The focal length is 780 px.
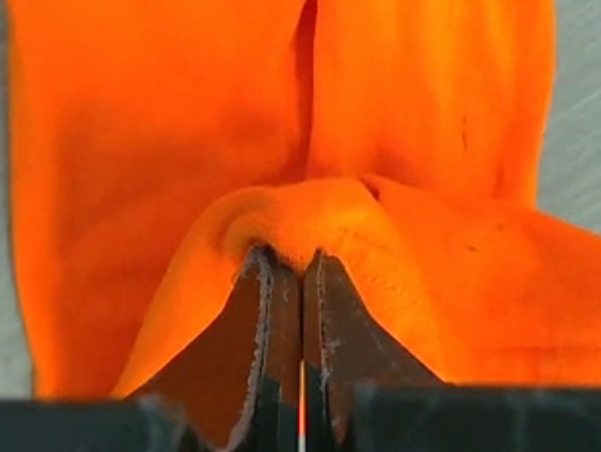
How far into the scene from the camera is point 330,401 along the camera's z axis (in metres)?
0.077

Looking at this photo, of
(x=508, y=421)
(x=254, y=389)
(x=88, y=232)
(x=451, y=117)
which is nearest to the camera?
(x=508, y=421)

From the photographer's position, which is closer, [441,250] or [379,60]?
[441,250]

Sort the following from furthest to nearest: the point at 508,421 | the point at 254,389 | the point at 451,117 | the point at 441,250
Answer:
1. the point at 451,117
2. the point at 441,250
3. the point at 254,389
4. the point at 508,421

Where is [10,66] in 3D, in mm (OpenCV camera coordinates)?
(-83, -46, 221)

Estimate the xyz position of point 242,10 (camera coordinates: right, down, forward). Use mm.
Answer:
(-18, -67, 239)

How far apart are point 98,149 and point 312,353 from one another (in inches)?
6.26

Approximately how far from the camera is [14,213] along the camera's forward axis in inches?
9.21

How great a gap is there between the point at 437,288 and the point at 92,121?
0.112m

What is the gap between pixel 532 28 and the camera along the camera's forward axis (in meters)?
0.284

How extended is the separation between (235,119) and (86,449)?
220mm

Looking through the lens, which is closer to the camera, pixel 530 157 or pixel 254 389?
pixel 254 389

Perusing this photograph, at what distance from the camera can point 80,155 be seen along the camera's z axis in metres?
0.234

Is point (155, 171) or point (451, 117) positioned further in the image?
point (451, 117)

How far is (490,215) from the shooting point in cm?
23.2

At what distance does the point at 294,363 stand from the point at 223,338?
0.036ft

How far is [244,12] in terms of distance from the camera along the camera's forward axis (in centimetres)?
24.0

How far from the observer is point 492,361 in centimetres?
21.5

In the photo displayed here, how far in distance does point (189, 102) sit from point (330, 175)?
5.4 centimetres

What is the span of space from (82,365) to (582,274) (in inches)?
6.13

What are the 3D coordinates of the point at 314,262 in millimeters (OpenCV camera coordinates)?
(2, 6, 133)

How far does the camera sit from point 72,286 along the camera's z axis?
0.805 feet

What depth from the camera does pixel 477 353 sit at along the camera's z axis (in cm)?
21.4
